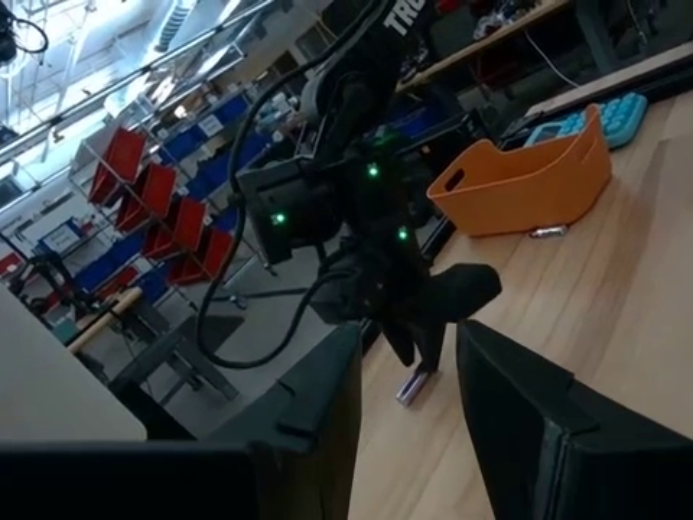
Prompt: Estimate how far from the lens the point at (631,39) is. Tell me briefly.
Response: The camera is separated from the point at (631,39) by 2.78 m.

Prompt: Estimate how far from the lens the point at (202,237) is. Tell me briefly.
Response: The camera is separated from the point at (202,237) by 3.71 m.

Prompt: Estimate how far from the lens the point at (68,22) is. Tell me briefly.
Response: The camera is separated from the point at (68,22) by 4.14 m.

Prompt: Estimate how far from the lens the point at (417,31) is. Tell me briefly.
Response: The camera is separated from the point at (417,31) by 0.36 m.

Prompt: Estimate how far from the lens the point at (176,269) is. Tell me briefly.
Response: The camera is separated from the point at (176,269) by 3.83 m.

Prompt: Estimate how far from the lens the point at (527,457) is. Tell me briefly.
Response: The camera is separated from the point at (527,457) by 0.07 m.

